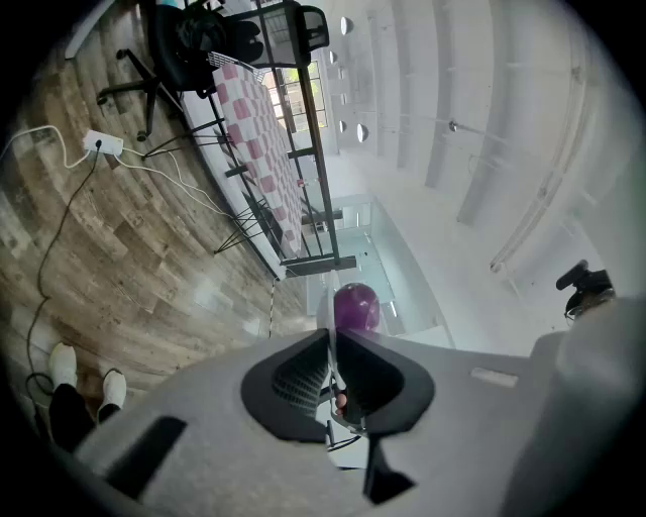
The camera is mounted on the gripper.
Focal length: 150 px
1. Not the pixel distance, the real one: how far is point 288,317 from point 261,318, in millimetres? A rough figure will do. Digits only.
898
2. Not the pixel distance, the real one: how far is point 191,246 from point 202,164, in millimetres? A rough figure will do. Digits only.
784
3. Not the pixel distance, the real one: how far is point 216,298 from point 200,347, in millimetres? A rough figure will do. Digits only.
436
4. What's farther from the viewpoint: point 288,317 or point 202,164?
point 288,317
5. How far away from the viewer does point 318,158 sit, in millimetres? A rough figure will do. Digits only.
1270
